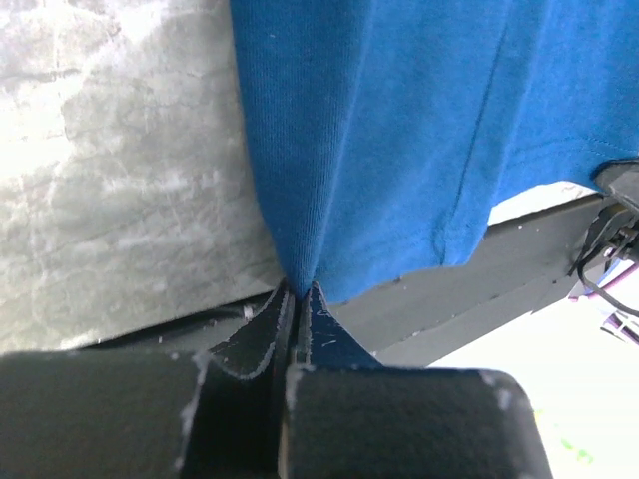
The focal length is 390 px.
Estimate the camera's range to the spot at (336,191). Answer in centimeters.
13.2
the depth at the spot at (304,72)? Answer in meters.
0.100
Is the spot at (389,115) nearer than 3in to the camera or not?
no
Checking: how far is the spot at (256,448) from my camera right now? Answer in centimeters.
6.1
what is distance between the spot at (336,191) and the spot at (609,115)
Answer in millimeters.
157
